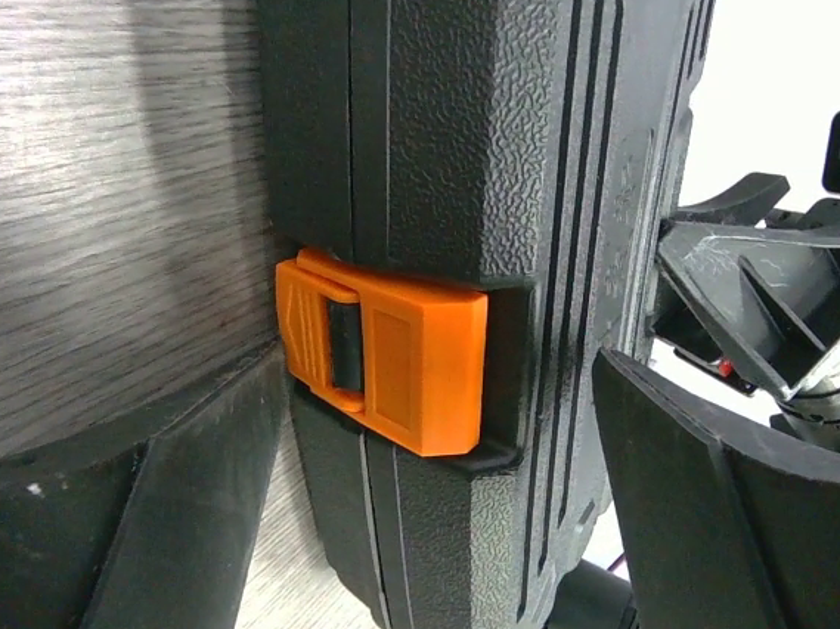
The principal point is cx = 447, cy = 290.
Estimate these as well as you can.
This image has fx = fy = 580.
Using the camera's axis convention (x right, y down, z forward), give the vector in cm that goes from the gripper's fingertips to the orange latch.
[-0.2, -1.0, -3.9]
